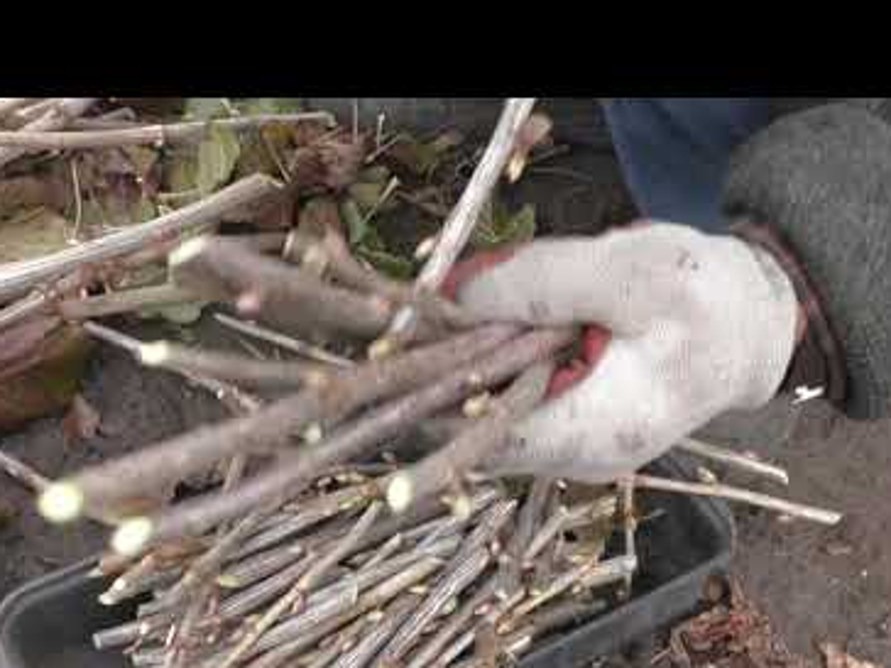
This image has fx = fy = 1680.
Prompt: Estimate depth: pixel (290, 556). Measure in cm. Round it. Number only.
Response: 76

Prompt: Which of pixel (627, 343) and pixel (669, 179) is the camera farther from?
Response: pixel (669, 179)

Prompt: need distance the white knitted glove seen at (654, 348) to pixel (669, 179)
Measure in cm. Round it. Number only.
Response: 24

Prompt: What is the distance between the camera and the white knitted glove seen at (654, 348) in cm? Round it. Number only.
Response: 64

